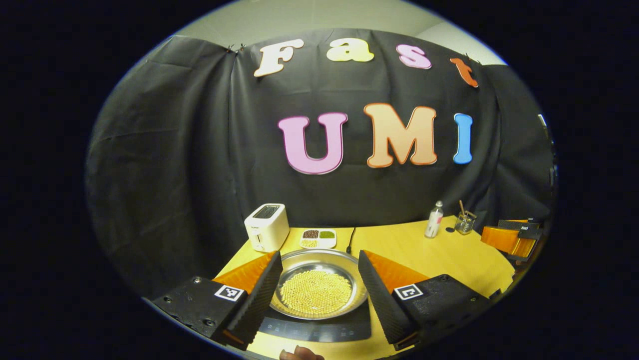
What is the Euclidean distance between point (441,121) and the white toaster located at (267,227)?
about 0.903 metres
What depth would a depth sensor at the camera report for the white toaster located at (267,227)?
about 0.536 metres
Determine the distance from point (342,175) to point (250,199).
about 0.490 metres
